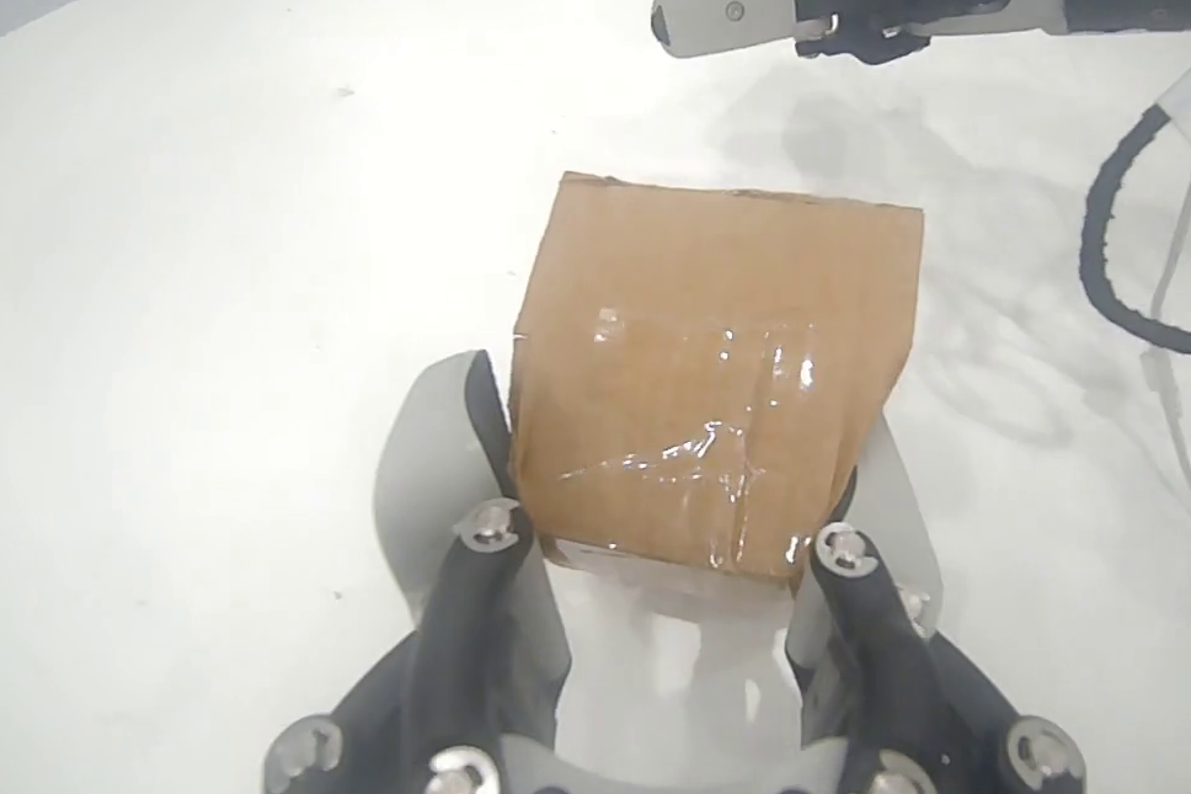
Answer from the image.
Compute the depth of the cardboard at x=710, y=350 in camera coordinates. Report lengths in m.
I'd estimate 0.116m.
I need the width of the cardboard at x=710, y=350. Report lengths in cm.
It measures about 7.4cm.
